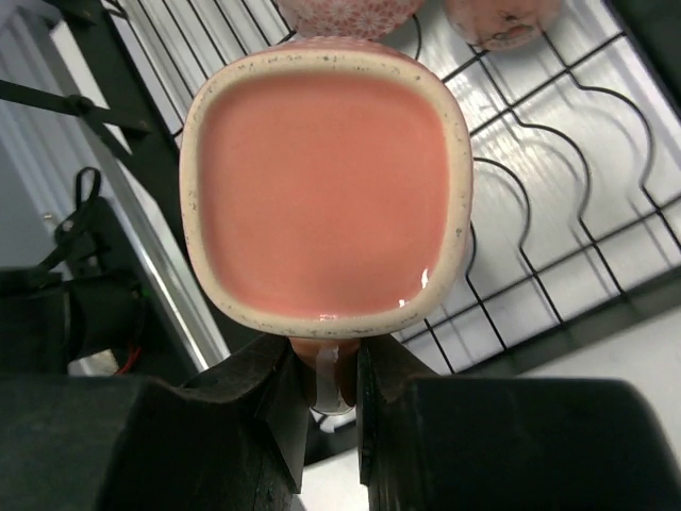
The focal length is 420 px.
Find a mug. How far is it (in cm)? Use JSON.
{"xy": [487, 23], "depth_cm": 21.0}
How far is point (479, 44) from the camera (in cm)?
23.3
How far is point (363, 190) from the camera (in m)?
0.085
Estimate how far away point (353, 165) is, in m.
0.084
